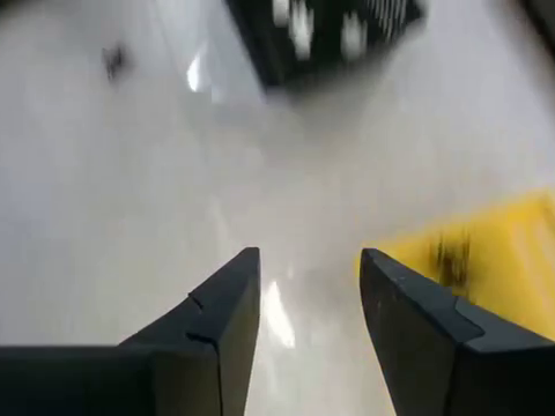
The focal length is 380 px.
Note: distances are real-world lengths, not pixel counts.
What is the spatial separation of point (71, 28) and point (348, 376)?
0.38 m

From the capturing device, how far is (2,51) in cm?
36.0

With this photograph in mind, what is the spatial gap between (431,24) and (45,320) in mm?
386

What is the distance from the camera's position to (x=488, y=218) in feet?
0.71

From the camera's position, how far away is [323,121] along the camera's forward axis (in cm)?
28.6

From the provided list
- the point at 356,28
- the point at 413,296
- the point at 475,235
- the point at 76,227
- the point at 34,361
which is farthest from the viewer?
the point at 76,227

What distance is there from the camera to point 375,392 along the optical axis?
253 millimetres

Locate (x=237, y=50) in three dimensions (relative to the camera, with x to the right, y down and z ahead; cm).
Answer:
(-3.3, -13.0, 30.9)

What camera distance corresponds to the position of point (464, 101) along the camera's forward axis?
267mm

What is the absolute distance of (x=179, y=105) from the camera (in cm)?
31.3

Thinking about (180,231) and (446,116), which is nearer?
(446,116)

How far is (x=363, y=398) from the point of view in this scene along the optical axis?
25.4 centimetres

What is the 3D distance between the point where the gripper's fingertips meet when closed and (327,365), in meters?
0.18

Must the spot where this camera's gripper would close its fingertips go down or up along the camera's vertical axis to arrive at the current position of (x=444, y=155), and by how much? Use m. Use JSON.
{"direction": "up", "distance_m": 0.055}

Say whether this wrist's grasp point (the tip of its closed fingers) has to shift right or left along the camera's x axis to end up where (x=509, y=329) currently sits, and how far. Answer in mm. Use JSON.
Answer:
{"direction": "right", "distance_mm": 27}

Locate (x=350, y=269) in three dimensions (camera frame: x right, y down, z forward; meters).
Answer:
(0.052, 0.044, 0.267)

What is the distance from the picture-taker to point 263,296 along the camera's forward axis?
278 mm

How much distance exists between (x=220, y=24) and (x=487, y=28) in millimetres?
208

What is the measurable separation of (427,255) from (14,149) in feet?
1.18

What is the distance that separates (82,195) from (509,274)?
33.0 centimetres

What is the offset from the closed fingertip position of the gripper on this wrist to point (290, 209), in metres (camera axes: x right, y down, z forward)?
(-0.002, -0.017, 0.173)

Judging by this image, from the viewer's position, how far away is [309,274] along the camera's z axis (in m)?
0.27

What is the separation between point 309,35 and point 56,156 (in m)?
0.24

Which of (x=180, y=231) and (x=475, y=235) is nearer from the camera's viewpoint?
(x=475, y=235)

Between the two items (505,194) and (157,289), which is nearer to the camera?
(505,194)

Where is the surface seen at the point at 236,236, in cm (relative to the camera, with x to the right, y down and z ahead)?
(-3.1, 2.2, 28.8)

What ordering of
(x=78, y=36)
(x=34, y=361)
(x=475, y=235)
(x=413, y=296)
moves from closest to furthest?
(x=34, y=361) < (x=413, y=296) < (x=475, y=235) < (x=78, y=36)
